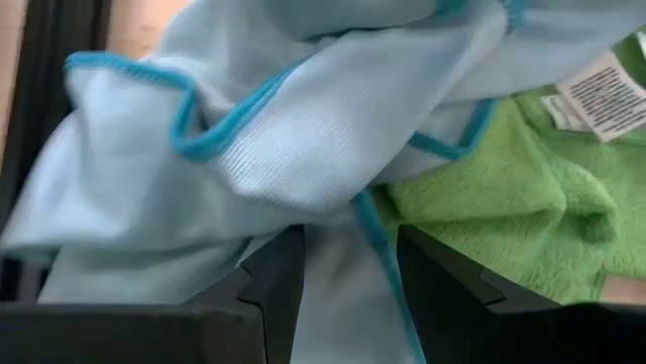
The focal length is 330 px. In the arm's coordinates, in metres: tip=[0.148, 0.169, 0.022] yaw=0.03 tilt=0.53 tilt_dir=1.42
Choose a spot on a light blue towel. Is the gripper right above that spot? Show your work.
Light blue towel: pixel (302, 131)
Going straight down, the gripper lands at: (351, 242)
Offset right in the image ≈ -0.018 m
Offset up in the image ≈ 0.031 m
Image right, in the arm's axes = (cos(yaw), sin(yaw)) = (cos(0.03), sin(0.03)) = (1.000, 0.030)
Image up, in the arm's axes = (-sin(yaw), cos(yaw)) = (-0.030, 1.000)
Move = offset right × image right + offset up × image up = -0.018 × (1.000, 0.030) + 0.031 × (-0.030, 1.000) = (-0.019, 0.030) m
New position = tip + move = (0.148, 0.169) + (-0.019, 0.030) = (0.129, 0.199) m
Distance to move = √((-0.019)² + 0.030²) = 0.036 m
Lined up (within 0.02 m)? 0.036 ≥ 0.02, so no
